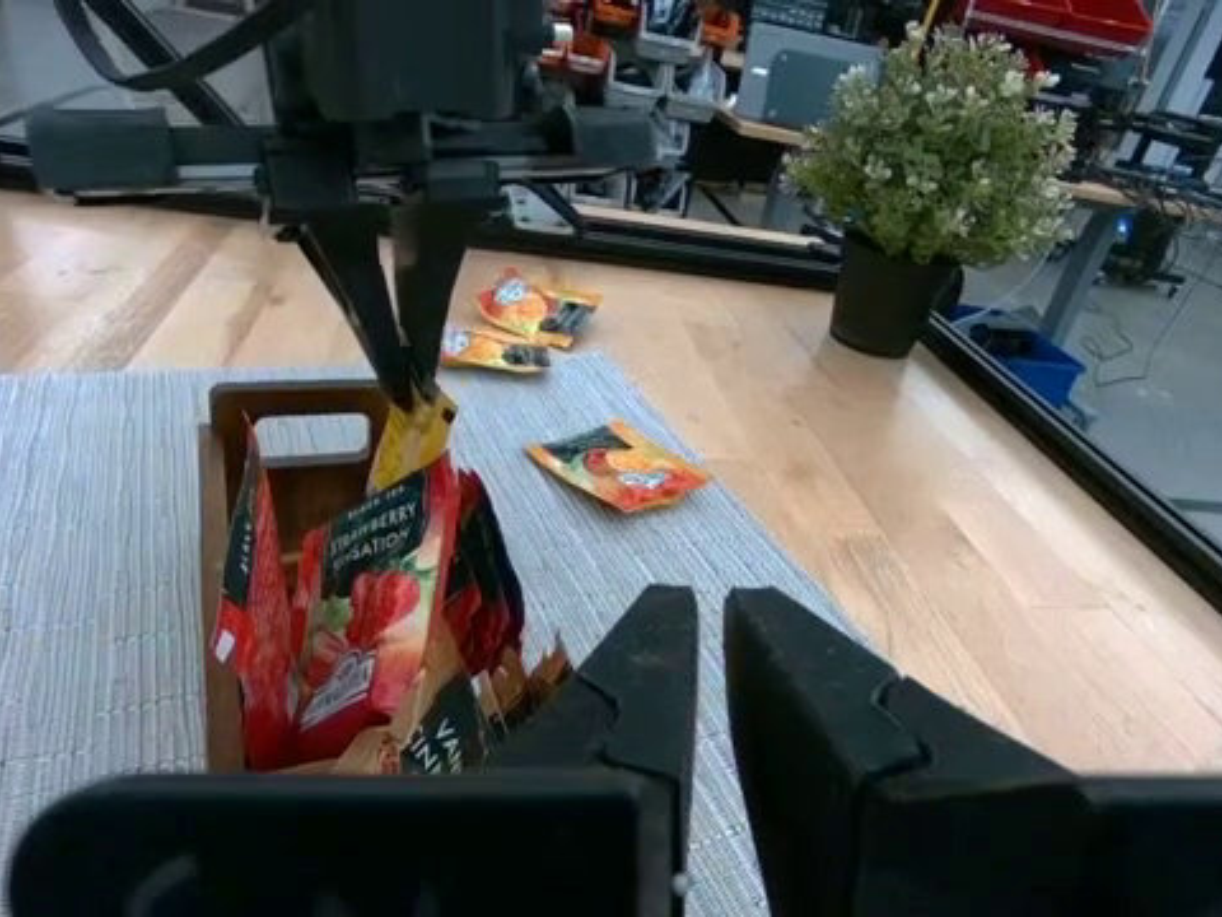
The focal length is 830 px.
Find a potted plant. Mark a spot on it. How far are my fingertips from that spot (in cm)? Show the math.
Where the fingertips would meet: pixel (711, 607), depth ≈ 10.9 cm
Potted plant: pixel (933, 161), depth ≈ 51.2 cm
Forward = object depth − fingertip depth = 51.2 − 10.9 = 40.3 cm
Right of the fingertips ≈ 17.6 cm
Down from the fingertips ≈ -20.6 cm
Total distance = √(forward² + right² + down²) = √(40.3² + 17.6² + (-20.6)²) = 48.6 cm
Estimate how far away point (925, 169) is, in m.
0.513
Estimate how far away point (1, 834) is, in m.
0.210
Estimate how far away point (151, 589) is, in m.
0.290
